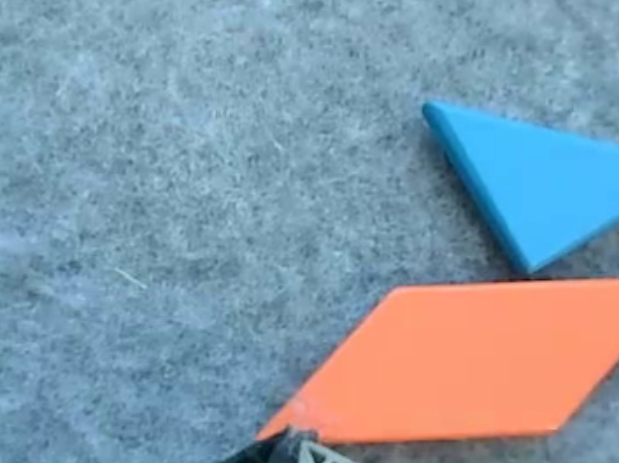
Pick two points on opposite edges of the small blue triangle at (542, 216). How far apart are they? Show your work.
Real size: about 2.3 cm
Edge pixels: (529, 271), (563, 133)
Size in the image = sqrt((563 - 529)^2 + (271 - 133)^2) = 142 px
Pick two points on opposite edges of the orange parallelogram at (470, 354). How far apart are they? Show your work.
Real size: about 2.4 cm
Edge pixels: (467, 284), (474, 436)
Size in the image = sqrt((474 - 467)^2 + (436 - 284)^2) = 152 px
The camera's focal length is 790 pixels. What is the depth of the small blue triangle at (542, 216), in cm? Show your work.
Depth = focal length * real size / size in the image = 790 * 2.3 / 142 = 12.8 cm
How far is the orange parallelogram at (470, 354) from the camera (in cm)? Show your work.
Depth = focal length * real size / size in the image = 790 * 2.4 / 152 = 12.5 cm
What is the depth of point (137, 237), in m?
0.14
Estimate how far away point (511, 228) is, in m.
0.13
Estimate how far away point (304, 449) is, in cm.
12.0
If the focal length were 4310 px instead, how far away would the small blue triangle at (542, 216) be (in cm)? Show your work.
Depth = focal length * real size / size in the image = 4310 * 2.3 / 142 = 69.8 cm
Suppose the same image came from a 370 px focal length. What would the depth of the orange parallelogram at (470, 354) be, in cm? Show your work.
Depth = focal length * real size / size in the image = 370 * 2.4 / 152 = 5.8 cm
